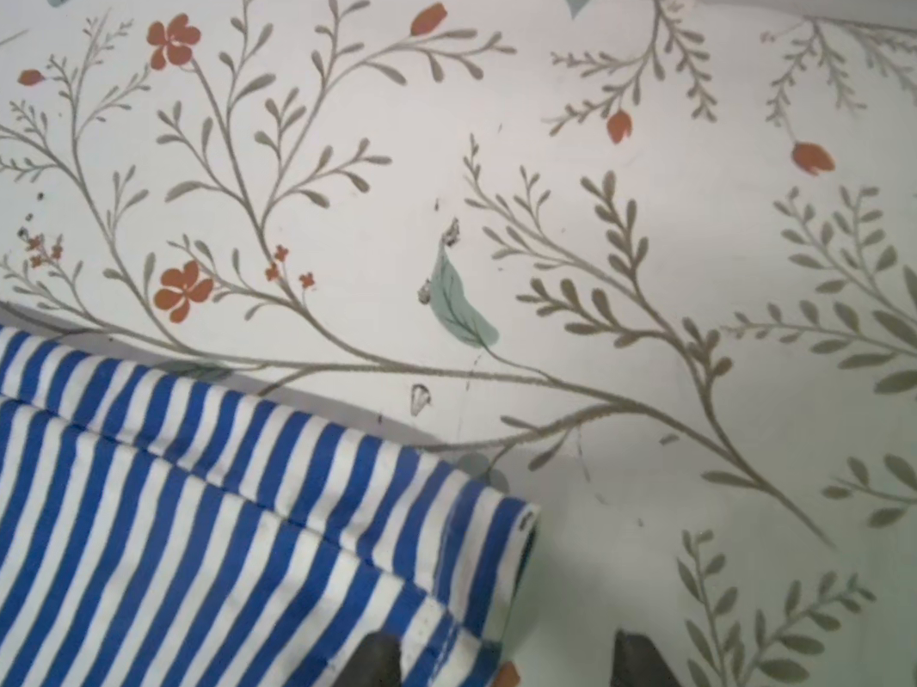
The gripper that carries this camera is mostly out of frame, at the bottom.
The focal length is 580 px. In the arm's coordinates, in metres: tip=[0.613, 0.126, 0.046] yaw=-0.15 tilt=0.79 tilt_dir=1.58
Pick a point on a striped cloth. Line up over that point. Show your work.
Striped cloth: pixel (44, 569)
Where the gripper would land: (526, 648)
Offset right in the image: about -0.119 m
Offset up in the image: about 0.012 m
Image right, in the arm's axes = (cos(yaw), sin(yaw)) = (cos(-0.15), sin(-0.15)) = (0.989, -0.149)
Image up, in the arm's axes = (-sin(yaw), cos(yaw)) = (0.149, 0.989)
Move = offset right * image right + offset up * image up = -0.119 * (0.989, -0.149) + 0.012 * (0.149, 0.989) = (-0.116, 0.030) m
New position = tip + move = (0.613, 0.126) + (-0.116, 0.030) = (0.497, 0.156) m
Distance to move = sqrt((-0.116)^2 + 0.030^2) = 0.120 m
Lined up already (within 0.02 m)? 0.120 >= 0.02, so no
